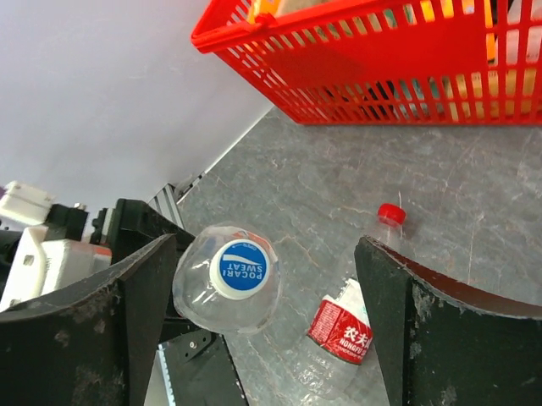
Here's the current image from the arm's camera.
- Which side should I shove the red cap at pixel [388, 211] from, left or right, so it slides out of the frame across the closer side edge? Format: JSON
- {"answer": "left"}
- Turn the image a quarter turn anticlockwise: which of the bottle at pixel [226, 289] or the red cap at pixel [388, 211] is then nearer the right-hand edge? Format: JSON
- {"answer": "the bottle"}
- Suppose the photo is turned upside down. Does the bottle at pixel [226, 289] end up nearer the bottom than the red cap at pixel [388, 211]? Format: JSON
- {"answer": "no"}
- Were the red cap at pixel [388, 211] swapped with the bottle at pixel [226, 289], would the red cap at pixel [388, 211] move toward the left side of the frame? Format: JSON
- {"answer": "yes"}
